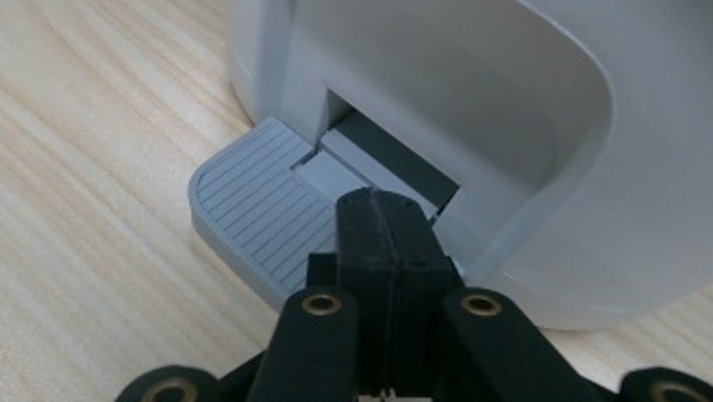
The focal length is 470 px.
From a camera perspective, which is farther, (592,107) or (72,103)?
(72,103)

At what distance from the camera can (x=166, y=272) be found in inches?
4.39

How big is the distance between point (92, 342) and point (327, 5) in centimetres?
8.7

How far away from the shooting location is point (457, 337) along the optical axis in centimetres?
6.4

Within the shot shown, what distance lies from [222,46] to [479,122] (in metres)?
0.112

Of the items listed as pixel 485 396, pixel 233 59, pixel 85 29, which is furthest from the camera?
pixel 85 29

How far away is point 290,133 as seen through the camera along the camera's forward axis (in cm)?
13.1

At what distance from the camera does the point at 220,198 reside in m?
0.115

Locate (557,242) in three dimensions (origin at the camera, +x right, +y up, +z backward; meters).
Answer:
(0.039, -0.008, -0.093)

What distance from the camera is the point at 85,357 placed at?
9.6cm

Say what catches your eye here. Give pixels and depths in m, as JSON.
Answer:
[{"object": "grey pedal", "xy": [259, 209], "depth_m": 0.116}]

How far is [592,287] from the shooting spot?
10.1 cm

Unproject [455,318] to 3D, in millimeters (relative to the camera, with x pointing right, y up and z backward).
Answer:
(14, -16, -66)

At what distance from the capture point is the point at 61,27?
0.504ft

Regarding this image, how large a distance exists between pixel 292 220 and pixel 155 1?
0.116 metres

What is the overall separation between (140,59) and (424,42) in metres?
0.109

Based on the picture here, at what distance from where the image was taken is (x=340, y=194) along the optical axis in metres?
0.125

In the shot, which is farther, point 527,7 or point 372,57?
point 372,57
